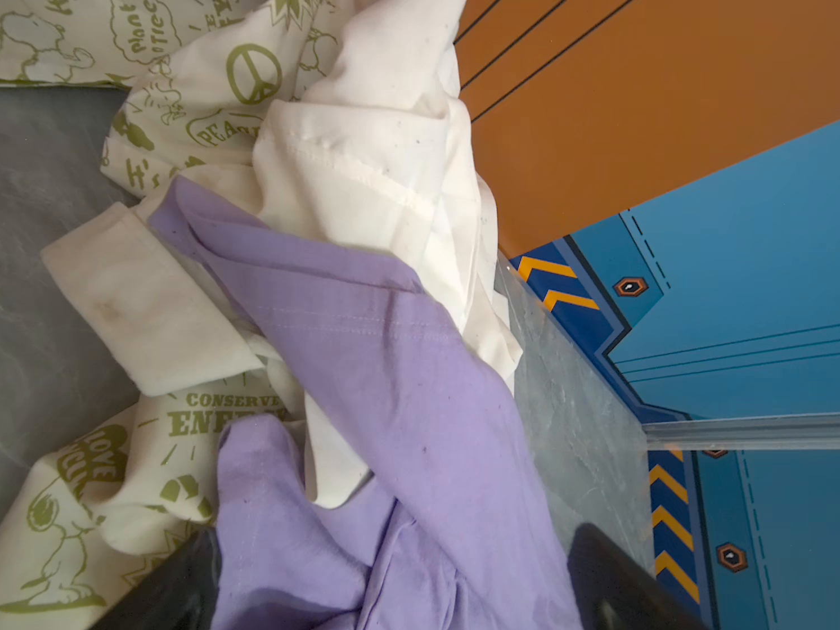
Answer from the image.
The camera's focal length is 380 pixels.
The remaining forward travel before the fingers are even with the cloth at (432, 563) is 4.0 inches.
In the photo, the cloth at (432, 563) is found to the right of the gripper.
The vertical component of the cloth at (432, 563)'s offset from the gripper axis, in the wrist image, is 6.3 inches down.
